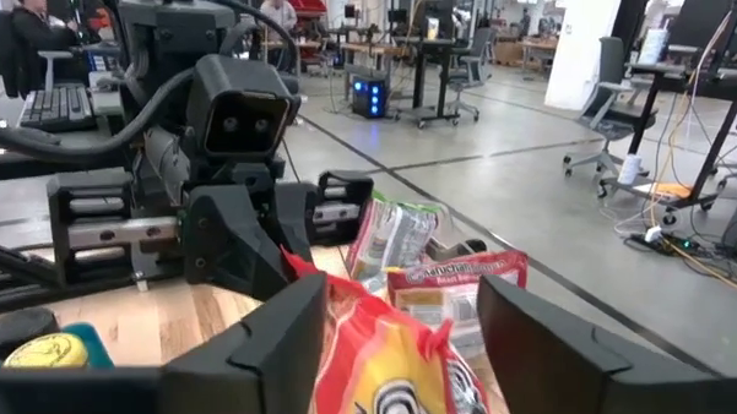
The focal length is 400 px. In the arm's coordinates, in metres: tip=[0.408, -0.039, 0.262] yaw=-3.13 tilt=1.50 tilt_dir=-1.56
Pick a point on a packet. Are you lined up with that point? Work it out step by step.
Packet: pixel (433, 289)
Spot straight below the gripper: (402, 326)
Gap right in the image ≈ 0.051 m
Gap up in the image ≈ 0.210 m
Image right, in the arm's axes = (cos(yaw), sin(yaw)) = (cos(-3.13), sin(-3.13)) = (-1.000, -0.012)
Image up, in the arm's axes = (-sin(yaw), cos(yaw)) = (0.012, -1.000)
Move = gap right × image right + gap up × image up = 0.051 × (-1.000, -0.012) + 0.210 × (0.012, -1.000) = (-0.048, -0.211) m
Goal = tip + move = (0.408, -0.039) + (-0.048, -0.211) = (0.360, -0.250) m
Distance to move = √((-0.048)² + (-0.211)²) = 0.216 m
Lined up (within 0.02 m)? 0.216 ≥ 0.02, so no
